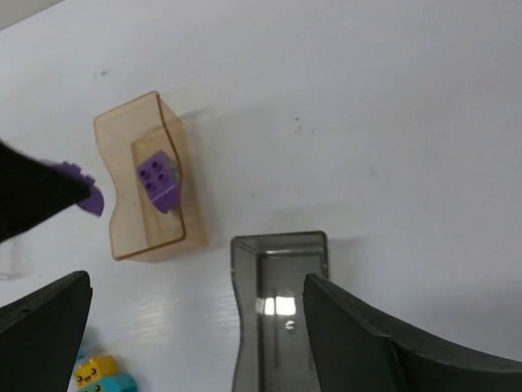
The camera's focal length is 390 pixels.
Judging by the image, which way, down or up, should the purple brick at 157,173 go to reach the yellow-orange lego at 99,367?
Down.

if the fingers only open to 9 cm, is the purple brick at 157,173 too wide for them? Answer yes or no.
No.

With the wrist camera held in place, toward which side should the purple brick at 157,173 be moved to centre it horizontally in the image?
Right.

